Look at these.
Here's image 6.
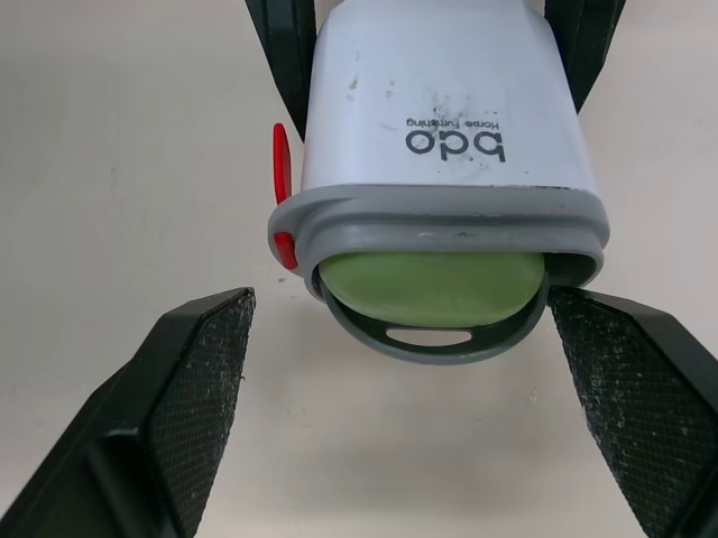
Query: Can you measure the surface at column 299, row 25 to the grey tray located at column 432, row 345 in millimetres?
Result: Roughly 83 mm.
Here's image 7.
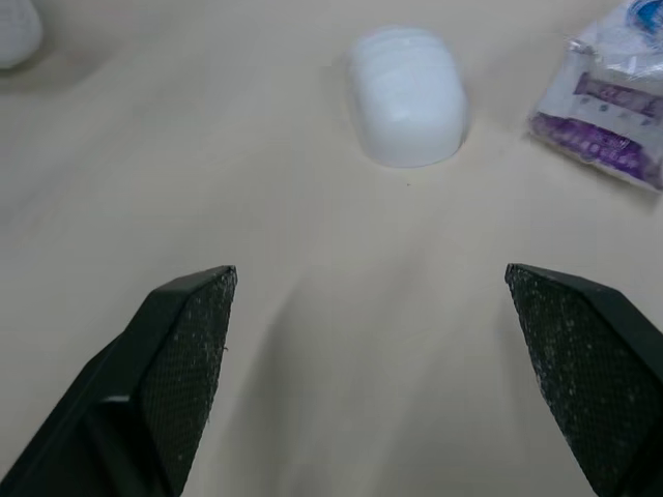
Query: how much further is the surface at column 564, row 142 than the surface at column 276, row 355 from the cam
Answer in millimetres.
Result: Roughly 36 mm.
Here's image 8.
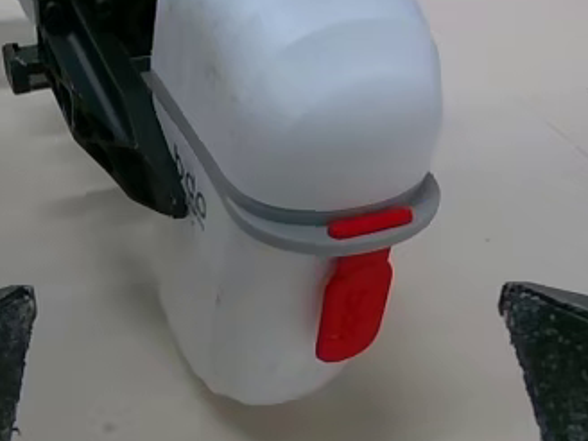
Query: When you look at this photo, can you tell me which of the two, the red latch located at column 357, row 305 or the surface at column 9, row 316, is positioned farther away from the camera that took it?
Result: The red latch located at column 357, row 305.
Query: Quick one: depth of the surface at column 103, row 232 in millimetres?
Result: Roughly 232 mm.
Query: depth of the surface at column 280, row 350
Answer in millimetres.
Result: Roughly 160 mm.
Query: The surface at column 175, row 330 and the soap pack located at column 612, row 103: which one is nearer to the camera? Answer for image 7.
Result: The surface at column 175, row 330.
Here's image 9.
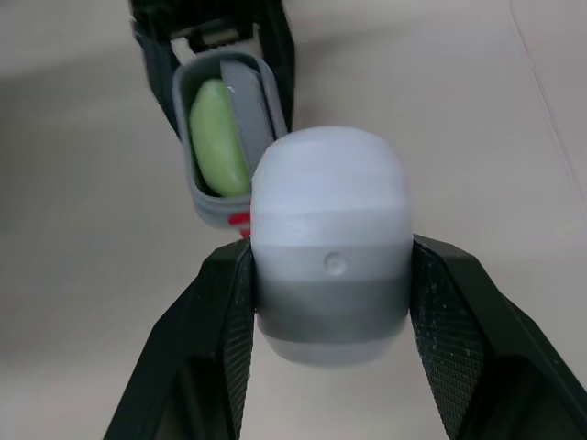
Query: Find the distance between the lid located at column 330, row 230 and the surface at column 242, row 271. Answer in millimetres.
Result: Roughly 21 mm.
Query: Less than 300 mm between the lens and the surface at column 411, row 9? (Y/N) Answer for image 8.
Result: Y.
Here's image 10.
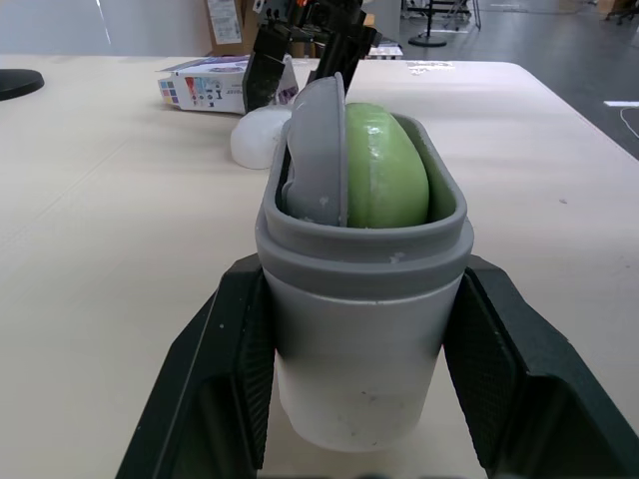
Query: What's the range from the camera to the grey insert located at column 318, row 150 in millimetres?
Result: Roughly 70 mm.
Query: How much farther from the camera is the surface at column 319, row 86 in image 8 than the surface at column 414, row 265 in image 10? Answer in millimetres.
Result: 63 mm.
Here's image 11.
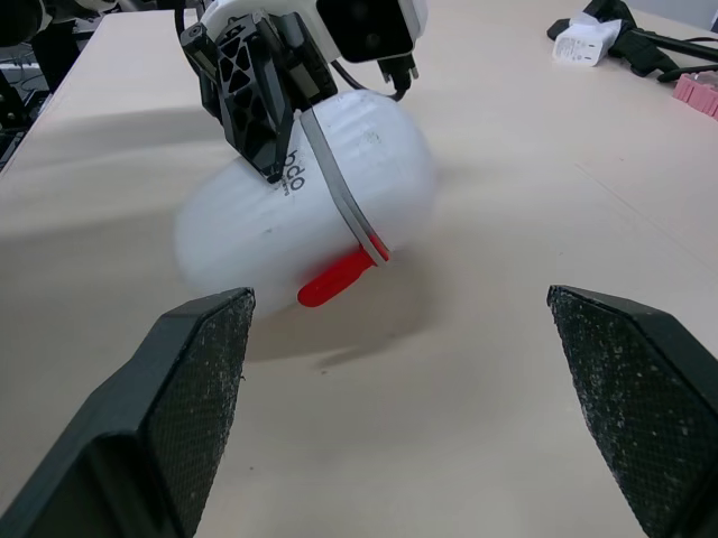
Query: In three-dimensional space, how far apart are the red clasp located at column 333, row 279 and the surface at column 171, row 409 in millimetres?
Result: Roughly 111 mm.
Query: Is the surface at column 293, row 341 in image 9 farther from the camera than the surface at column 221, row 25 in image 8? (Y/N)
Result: N.
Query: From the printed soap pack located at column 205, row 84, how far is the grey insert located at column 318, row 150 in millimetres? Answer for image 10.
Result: Roughly 281 mm.
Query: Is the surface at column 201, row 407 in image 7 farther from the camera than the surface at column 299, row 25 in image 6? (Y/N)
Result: N.
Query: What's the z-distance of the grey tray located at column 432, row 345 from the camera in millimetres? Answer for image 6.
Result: Roughly 106 mm.
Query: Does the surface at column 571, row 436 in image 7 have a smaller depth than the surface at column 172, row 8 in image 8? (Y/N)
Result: Y.
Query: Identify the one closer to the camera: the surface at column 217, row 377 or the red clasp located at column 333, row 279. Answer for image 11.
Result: The surface at column 217, row 377.
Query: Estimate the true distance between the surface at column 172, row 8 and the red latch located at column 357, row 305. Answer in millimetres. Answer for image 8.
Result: Roughly 76 mm.
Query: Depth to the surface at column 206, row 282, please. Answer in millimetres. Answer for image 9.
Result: Roughly 71 mm.
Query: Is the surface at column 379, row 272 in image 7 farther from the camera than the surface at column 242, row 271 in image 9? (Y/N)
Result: Y.
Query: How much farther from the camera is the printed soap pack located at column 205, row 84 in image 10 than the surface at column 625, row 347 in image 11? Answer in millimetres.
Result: 238 mm.
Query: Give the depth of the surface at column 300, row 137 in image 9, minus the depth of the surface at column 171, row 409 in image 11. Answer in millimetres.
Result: 30 mm.
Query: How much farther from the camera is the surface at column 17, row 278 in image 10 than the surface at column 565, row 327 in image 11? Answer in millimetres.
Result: 79 mm.
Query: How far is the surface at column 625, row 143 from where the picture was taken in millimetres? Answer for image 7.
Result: Roughly 150 mm.
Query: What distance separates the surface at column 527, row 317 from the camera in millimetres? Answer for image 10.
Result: Roughly 66 mm.
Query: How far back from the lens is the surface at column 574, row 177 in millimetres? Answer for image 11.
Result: Roughly 302 mm.
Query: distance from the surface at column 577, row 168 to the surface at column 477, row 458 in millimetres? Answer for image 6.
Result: Roughly 75 mm.
